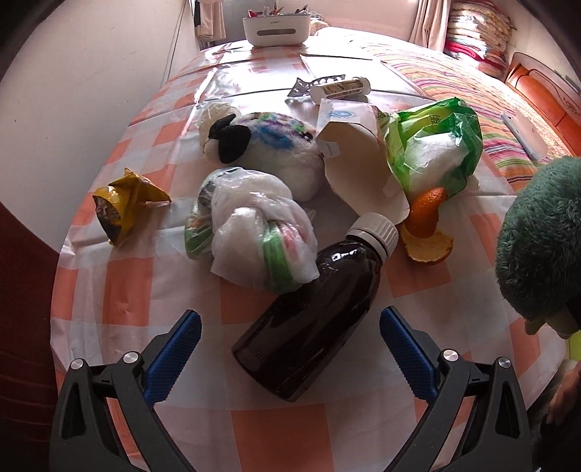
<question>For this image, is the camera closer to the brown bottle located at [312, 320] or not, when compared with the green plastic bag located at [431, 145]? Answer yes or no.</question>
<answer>yes</answer>
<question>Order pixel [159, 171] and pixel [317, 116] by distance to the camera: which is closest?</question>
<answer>pixel [159, 171]</answer>
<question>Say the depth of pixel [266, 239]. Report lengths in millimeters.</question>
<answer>roughly 85 mm</answer>
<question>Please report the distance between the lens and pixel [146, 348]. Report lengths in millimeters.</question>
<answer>roughly 71 mm</answer>
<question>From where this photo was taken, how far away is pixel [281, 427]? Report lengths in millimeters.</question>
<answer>roughly 99 mm</answer>
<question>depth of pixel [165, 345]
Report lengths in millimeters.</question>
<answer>roughly 76 mm</answer>
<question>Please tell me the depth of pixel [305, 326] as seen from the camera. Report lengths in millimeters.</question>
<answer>roughly 93 mm</answer>
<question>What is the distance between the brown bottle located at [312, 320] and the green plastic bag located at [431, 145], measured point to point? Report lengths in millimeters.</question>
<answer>roughly 149 mm</answer>
